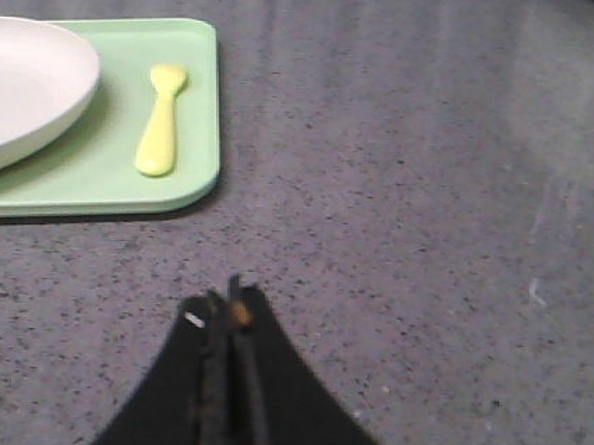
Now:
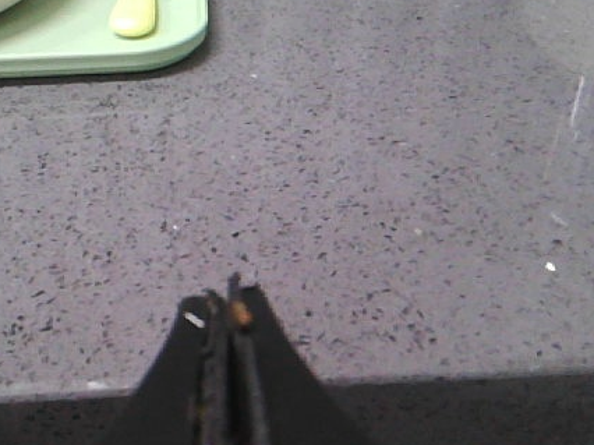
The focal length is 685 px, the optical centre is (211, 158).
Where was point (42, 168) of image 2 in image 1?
[78, 312]
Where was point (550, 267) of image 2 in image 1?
[488, 430]
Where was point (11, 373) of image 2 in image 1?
out of view
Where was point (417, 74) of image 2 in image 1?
[395, 224]
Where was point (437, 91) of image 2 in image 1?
[410, 243]
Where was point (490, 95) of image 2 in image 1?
[455, 250]
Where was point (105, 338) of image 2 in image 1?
out of view
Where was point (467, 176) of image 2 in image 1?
[430, 336]
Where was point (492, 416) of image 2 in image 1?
out of view
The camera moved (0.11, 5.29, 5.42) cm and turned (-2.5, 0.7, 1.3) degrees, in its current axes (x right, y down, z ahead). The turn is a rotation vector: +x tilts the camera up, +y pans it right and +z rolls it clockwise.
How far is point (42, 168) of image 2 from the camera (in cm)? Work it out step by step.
In image 1: (78, 312)
Lens distortion: small
With the camera's turn undone = (78, 312) rotated by (2.5, -0.7, -1.3) degrees = (74, 284)
Shift in y = 284 - 168 = 116 px
Pixels from centre = 284 - 158 = 126 px
Depth = (focal length * move down - pixels from centre * move ahead) / shift = (685 * 5.29 - 126 * 5.42) / 116 = (3623.65 - 682.92) / 116 = 2940.73 / 116 = 25.4 cm
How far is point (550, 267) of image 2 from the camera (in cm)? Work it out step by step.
In image 1: (488, 430)
Lens distortion: small
With the camera's turn undone = (488, 430) rotated by (2.5, -0.7, -1.3) degrees = (480, 389)
Shift in y = 389 - 267 = 122 px
Pixels from centre = 389 - 158 = 231 px
Depth = (focal length * move down - pixels from centre * move ahead) / shift = (685 * 5.29 - 231 * 5.42) / 122 = (3623.65 - 1252.02) / 122 = 2371.63 / 122 = 19.4 cm
